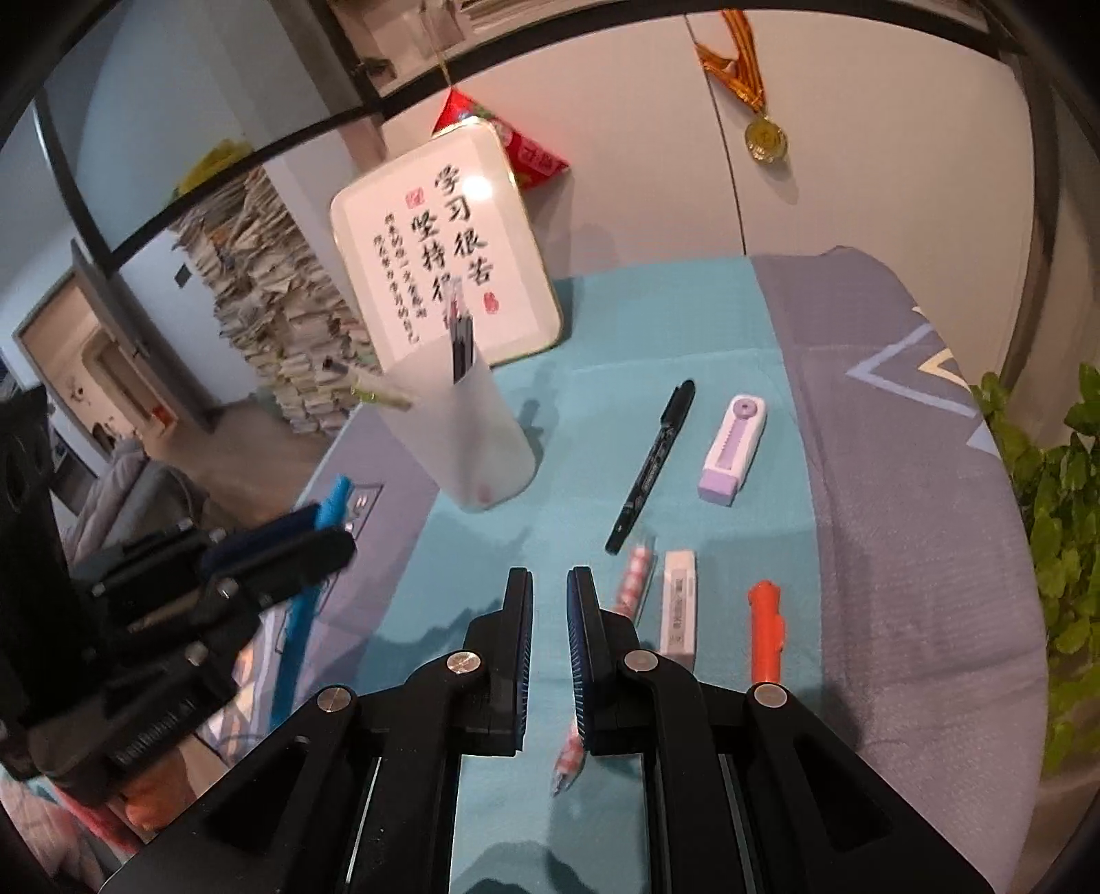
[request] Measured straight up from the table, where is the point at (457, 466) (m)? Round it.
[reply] It's 0.04 m up.
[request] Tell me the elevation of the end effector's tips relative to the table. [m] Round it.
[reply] The tips are 0.09 m up.
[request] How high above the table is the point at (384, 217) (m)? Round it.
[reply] It's 0.17 m up.
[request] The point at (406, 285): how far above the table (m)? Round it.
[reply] It's 0.10 m up.
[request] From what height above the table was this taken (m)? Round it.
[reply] It's 0.20 m up.
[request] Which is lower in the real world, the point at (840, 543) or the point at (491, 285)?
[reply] It's the point at (840, 543).
